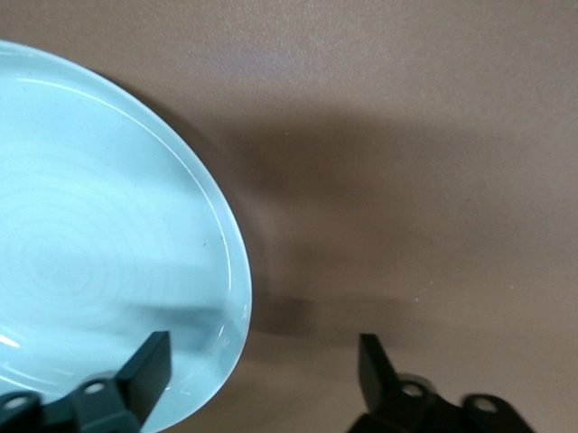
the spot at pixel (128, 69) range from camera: 5 inches
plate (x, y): (100, 262)
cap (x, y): No cap visible
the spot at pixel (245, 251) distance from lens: 6 inches
